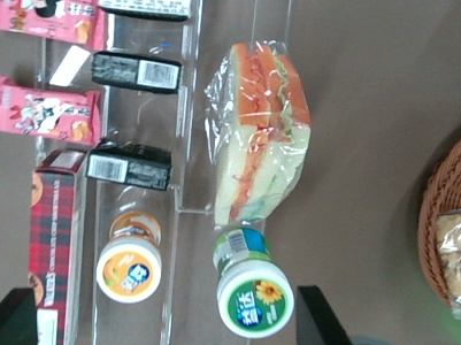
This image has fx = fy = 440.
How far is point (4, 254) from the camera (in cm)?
55.0
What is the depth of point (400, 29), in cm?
50.6
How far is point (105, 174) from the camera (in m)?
0.382
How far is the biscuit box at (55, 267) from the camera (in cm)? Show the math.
Actual size ≈ 4.8 cm
Endpoints: (29, 266), (79, 268)
Size in pixels = sqrt((79 - 29)^2 + (268 - 266)^2) = 50 px
Distance = focal length * actual size / size in pixels = 440 * 4.8 / 50 = 42.2 cm
